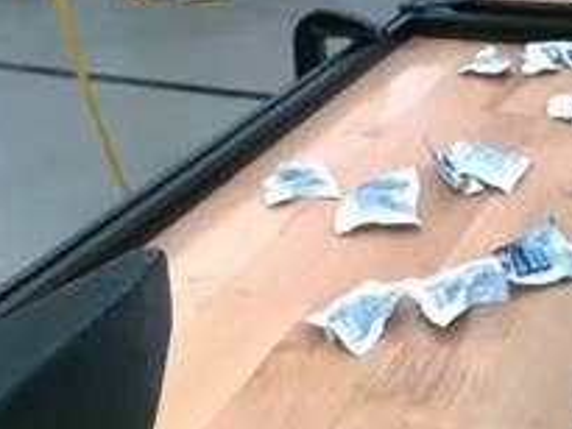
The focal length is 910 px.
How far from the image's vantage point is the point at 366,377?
38.4cm

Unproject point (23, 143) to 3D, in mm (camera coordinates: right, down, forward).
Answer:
(-724, -205, 2594)

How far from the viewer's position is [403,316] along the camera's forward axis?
1.371ft

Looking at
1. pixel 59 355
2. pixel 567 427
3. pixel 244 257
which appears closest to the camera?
pixel 59 355

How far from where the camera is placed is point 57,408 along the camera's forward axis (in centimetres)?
8.2

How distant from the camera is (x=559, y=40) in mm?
757

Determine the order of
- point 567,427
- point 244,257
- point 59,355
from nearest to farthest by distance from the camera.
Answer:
1. point 59,355
2. point 567,427
3. point 244,257

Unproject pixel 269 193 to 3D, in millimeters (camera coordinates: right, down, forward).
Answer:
(-8, -13, 535)

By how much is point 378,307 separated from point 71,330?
1.126 feet

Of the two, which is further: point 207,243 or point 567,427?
point 207,243

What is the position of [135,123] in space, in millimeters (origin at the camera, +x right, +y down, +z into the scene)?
(-429, -267, 2658)

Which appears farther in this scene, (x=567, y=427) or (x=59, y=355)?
(x=567, y=427)

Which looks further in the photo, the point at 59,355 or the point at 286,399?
the point at 286,399

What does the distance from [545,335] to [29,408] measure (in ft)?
1.13

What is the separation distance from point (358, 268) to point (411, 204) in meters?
0.06

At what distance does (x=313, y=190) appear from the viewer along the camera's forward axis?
535 millimetres

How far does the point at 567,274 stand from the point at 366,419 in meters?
0.13

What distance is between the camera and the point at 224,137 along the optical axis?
1.917 feet

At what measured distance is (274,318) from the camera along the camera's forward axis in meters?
0.43

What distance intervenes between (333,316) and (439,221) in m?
0.11

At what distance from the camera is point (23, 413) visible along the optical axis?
7.7 cm

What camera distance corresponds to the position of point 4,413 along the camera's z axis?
0.07m

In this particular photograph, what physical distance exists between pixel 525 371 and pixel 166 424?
0.483 ft
